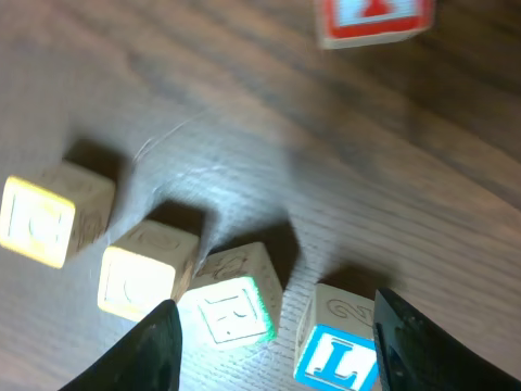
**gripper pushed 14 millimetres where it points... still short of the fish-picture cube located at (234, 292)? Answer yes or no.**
yes

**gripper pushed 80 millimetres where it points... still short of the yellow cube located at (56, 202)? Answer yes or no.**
no

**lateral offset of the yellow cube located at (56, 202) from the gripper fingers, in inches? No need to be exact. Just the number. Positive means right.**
-3

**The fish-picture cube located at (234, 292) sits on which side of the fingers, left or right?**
left

